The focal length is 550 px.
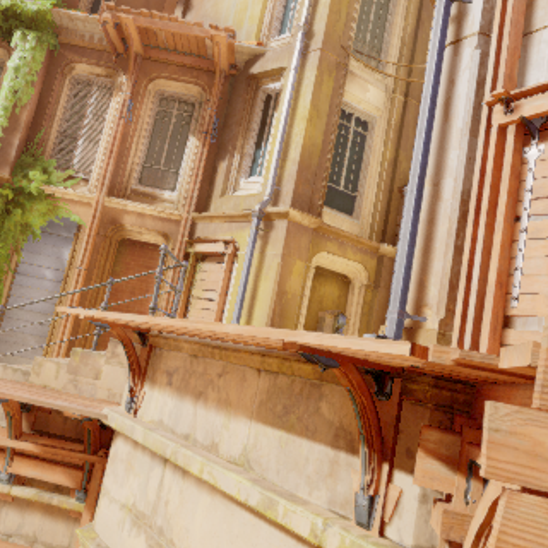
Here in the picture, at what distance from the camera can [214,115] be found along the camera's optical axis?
13610 millimetres

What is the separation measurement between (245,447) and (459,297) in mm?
2505

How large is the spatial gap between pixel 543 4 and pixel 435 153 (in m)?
1.83

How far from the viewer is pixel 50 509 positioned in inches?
269

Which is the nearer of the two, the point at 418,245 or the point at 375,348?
the point at 375,348

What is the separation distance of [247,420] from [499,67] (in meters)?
4.37

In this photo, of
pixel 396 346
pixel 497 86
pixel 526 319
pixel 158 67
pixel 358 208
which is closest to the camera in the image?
pixel 396 346

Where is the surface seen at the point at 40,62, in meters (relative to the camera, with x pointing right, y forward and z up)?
(-5.90, 13.45, 5.35)

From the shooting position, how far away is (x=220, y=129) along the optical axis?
1381 cm

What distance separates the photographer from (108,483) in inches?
228

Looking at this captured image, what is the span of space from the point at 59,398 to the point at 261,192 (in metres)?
7.25

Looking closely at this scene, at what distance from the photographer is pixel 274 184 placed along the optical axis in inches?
467

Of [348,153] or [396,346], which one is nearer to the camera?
[396,346]

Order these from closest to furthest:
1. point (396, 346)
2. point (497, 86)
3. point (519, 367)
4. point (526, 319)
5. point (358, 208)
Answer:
point (519, 367) → point (396, 346) → point (526, 319) → point (497, 86) → point (358, 208)

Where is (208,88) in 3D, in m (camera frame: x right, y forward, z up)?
(-1.72, 13.97, 4.82)

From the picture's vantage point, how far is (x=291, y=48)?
42.7 ft

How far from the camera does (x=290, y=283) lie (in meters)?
11.3

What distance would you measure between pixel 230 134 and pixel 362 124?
10.7 ft

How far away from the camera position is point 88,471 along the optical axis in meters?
6.73

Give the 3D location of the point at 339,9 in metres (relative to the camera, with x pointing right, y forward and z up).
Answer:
(1.50, 12.55, 6.12)

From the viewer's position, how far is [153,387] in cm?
555

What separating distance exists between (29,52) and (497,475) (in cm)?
1508

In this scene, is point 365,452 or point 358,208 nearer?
point 365,452
